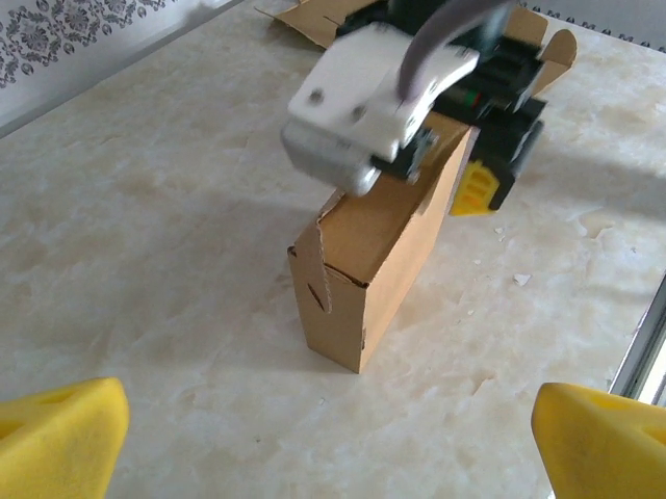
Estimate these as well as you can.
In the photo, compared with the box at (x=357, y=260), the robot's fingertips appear lower.
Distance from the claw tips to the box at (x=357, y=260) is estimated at 14 cm.
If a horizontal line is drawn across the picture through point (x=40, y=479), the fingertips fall above it.
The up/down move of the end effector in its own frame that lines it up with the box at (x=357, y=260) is 3 cm down.
